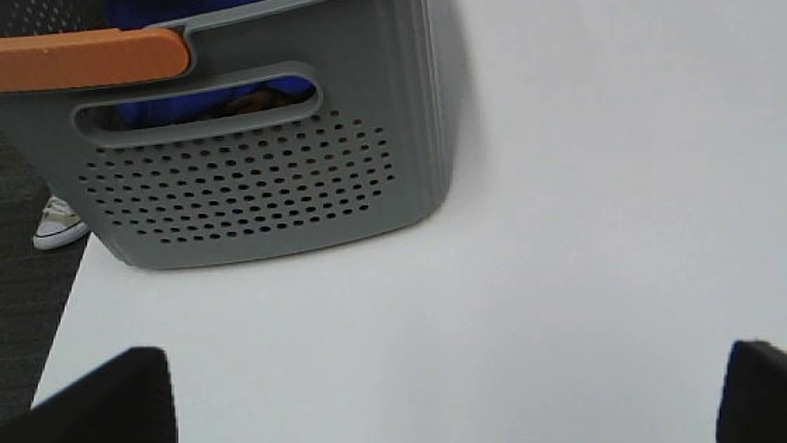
fingertips—the orange handle seen at [92, 55] distance? Report lengths in inches. 10.2
quick check: the grey perforated basket seen at [281, 172] left or right of the tool tip left
Project the fingertip-to-grey perforated basket seen at [281, 172] vector onto the approach axis: how long is it? Report lengths in inches. 10.7
